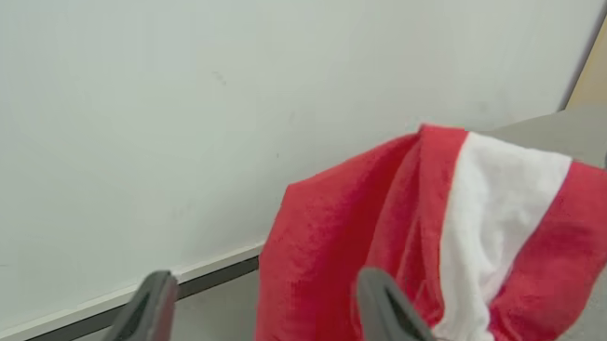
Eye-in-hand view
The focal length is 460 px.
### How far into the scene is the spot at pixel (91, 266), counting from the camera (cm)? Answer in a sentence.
In camera coordinates, the spot at pixel (91, 266) has a depth of 69 cm.

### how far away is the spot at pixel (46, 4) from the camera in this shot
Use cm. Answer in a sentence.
The spot at pixel (46, 4) appears at a camera distance of 54 cm.

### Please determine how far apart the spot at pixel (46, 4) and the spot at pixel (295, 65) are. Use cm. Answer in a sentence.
Measured point to point, the spot at pixel (46, 4) and the spot at pixel (295, 65) are 41 cm apart.

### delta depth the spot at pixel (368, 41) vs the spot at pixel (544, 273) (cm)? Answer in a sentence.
The front-to-back separation from the spot at pixel (544, 273) back to the spot at pixel (368, 41) is 75 cm.

